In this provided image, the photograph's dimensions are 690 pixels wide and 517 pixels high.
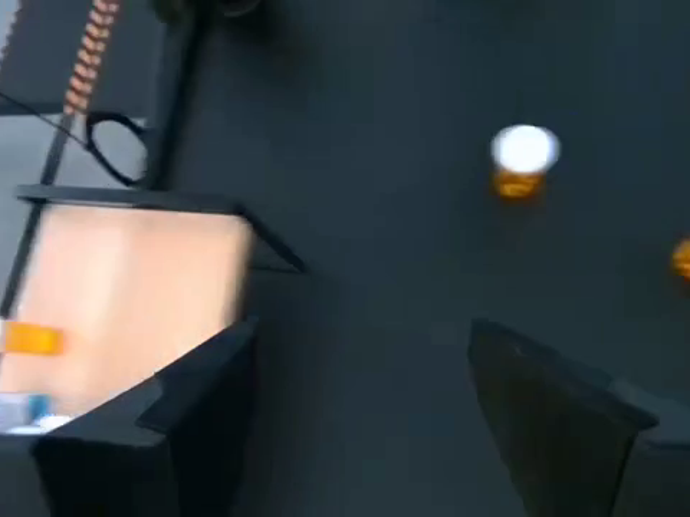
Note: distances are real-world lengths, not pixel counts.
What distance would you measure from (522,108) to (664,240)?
185 millimetres

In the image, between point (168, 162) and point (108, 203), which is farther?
point (168, 162)

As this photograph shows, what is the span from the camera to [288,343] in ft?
1.541

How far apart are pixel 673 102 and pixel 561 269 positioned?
7.85 inches

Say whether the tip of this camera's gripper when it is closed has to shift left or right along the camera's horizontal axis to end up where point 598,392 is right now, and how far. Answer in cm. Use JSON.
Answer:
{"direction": "right", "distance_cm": 3.3}

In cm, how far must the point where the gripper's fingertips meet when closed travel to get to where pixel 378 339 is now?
34.9

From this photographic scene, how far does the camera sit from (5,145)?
176.2 centimetres

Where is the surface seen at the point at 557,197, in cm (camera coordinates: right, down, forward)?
(20.4, -5.9, 45.9)

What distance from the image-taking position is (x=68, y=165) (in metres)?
1.664

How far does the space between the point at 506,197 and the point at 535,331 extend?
13.3cm

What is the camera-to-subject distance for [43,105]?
5.714 ft

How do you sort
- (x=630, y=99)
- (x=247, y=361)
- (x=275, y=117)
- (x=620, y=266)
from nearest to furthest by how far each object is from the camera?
(x=247, y=361) < (x=620, y=266) < (x=630, y=99) < (x=275, y=117)

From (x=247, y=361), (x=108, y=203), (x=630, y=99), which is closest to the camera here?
(x=247, y=361)

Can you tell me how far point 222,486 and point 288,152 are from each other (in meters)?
0.487

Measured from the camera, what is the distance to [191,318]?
336mm

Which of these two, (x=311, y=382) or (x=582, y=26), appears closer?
(x=311, y=382)

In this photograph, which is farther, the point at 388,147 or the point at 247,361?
the point at 388,147

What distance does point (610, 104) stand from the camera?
475 mm

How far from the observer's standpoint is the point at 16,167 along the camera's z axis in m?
1.715

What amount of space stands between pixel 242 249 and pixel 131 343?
0.359ft

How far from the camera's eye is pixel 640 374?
0.400 m

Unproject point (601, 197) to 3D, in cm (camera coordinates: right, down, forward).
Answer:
(24.1, -5.8, 45.1)

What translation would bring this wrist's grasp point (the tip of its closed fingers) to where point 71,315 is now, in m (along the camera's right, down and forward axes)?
(-0.224, 0.025, 0.249)

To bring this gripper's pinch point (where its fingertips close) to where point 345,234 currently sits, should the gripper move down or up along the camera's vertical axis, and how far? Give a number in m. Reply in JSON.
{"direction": "up", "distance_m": 0.045}

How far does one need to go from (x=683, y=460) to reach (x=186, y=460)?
61 millimetres

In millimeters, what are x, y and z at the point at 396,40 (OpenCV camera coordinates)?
(59, -256, 551)

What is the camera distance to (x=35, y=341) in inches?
13.22
